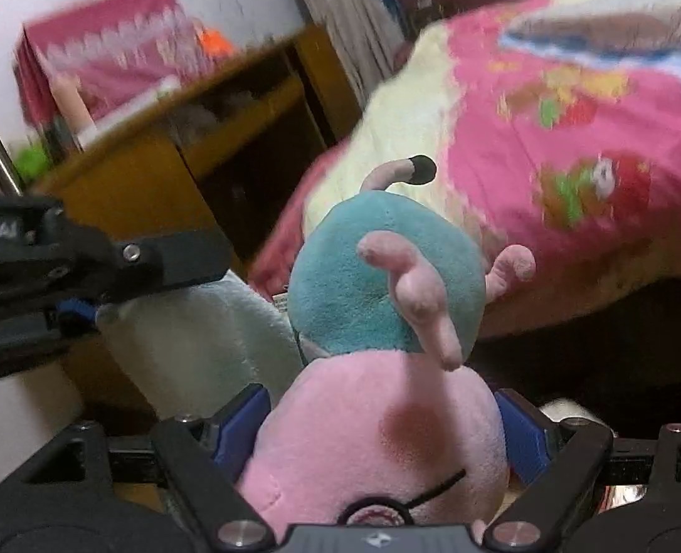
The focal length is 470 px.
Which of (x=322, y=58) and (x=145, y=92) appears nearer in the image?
(x=145, y=92)

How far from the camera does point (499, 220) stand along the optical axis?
392 millimetres

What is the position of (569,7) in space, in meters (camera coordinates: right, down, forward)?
(0.377, -0.464, 0.629)

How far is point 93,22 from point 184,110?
0.549m

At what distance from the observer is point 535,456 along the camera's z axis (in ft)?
0.310

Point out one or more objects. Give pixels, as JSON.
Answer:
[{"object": "plush pig", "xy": [375, 447]}]

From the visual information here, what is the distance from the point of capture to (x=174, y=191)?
0.926 metres

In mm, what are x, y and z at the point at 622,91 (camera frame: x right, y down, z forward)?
(274, -186, 373)

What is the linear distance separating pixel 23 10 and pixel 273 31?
1.485 meters

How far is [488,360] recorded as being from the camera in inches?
19.26

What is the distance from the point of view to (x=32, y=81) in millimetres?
985

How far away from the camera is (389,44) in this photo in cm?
243.1

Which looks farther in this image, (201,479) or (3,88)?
(3,88)

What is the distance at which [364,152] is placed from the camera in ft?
1.938

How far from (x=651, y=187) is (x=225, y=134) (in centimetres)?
95.6

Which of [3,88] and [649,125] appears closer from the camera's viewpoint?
[649,125]

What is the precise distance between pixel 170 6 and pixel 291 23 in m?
1.162

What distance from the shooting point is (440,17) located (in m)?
2.099
